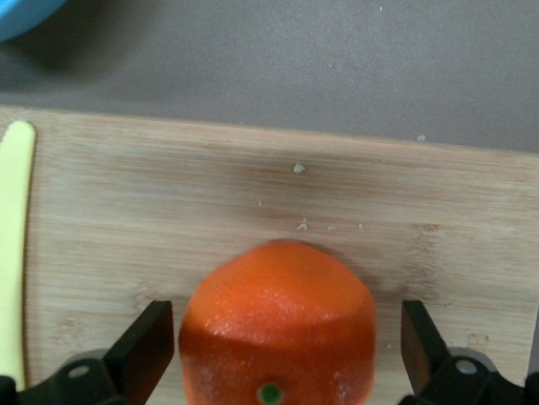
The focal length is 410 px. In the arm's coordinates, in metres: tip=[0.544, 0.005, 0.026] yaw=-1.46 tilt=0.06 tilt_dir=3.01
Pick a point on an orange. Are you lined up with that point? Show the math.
Orange: pixel (278, 330)
Where the gripper would land: (287, 311)
Offset right in the image: about 0.000 m
Offset up in the image: about 0.012 m (measured parallel to the ground, though from here the point appears below the landing spot)
Image right, in the arm's axes = (cos(yaw), sin(yaw)) = (cos(-1.46), sin(-1.46)) = (0.111, -0.994)
Image up, in the arm's axes = (-sin(yaw), cos(yaw)) = (0.994, 0.111)
Move = offset right * image right + offset up * image up = 0.000 * (0.111, -0.994) + 0.012 * (0.994, 0.111) = (0.012, 0.001) m
Goal = tip + move = (0.544, 0.005) + (0.012, 0.001) = (0.556, 0.006) m
Length of the move = sqrt(0.012^2 + 0.001^2) = 0.012 m
Lined up (within 0.02 m)? 0.012 < 0.02, so yes
